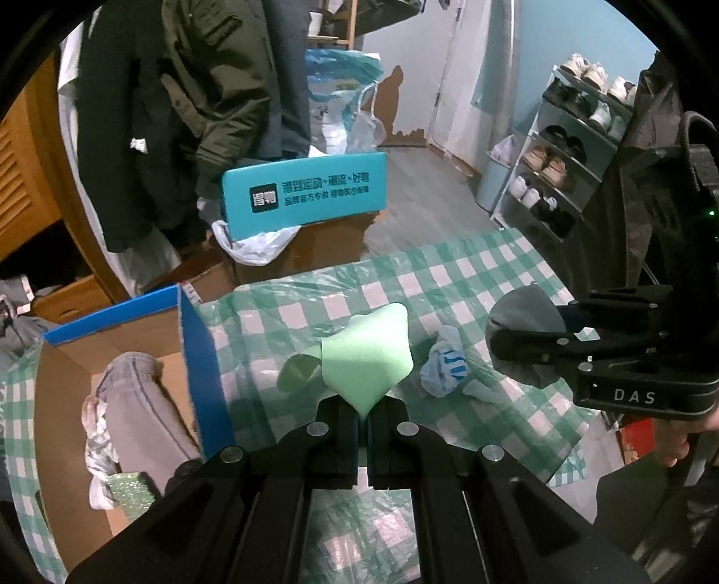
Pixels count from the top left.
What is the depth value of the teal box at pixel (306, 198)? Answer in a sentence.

The scene depth at the teal box at pixel (306, 198) is 50.3 cm.

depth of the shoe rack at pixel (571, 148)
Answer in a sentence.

From where the picture was taken, the shoe rack at pixel (571, 148) is about 74.6 cm away.

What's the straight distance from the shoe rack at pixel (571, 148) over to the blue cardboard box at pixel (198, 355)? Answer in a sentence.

The shoe rack at pixel (571, 148) and the blue cardboard box at pixel (198, 355) sit about 134.3 cm from each other.

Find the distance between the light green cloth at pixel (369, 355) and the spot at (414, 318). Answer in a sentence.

As the crow flies, the light green cloth at pixel (369, 355) to the spot at (414, 318) is 28.5 cm.

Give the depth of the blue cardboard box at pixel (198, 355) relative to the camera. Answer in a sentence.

The distance from the camera to the blue cardboard box at pixel (198, 355) comes out to 22.0 cm.

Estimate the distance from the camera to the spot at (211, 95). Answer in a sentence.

The spot at (211, 95) appears at a camera distance of 37.3 cm.

